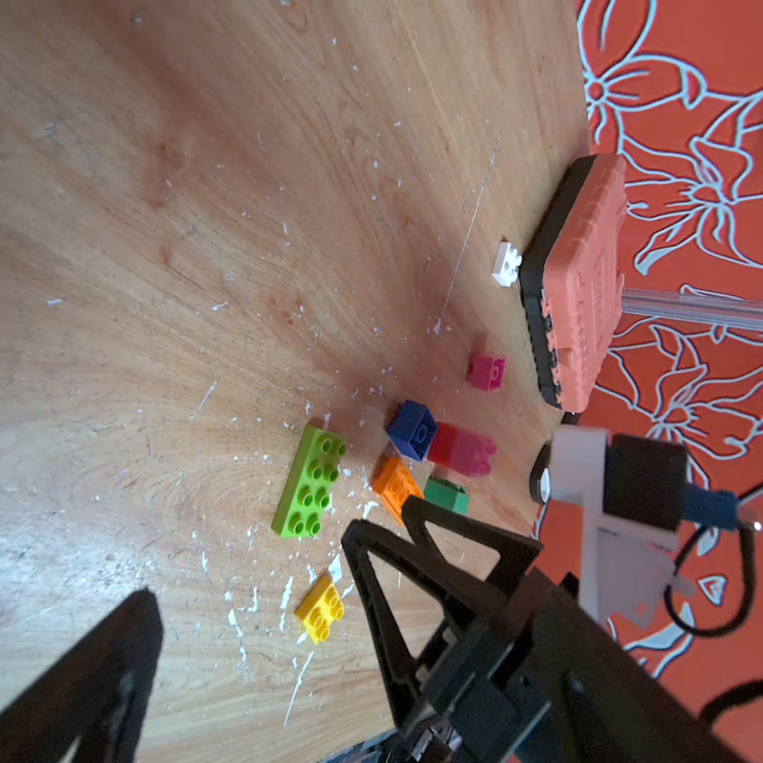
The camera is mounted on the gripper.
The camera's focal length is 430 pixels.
How much space is there between your fingertips and the yellow lego brick at column 320, row 610 (cm)? Reply in plain English.
Answer: I'd put it at 23.4 cm.
Is the blue brick at column 412, row 427 to the gripper's left or to its right? Reply in plain English.
Answer: Right, that's it.
From the fingertips, how far forward (along the gripper axis) is the blue brick at column 412, row 427 (cm)? Reply in plain English.
Answer: The blue brick at column 412, row 427 is 20.1 cm ahead.
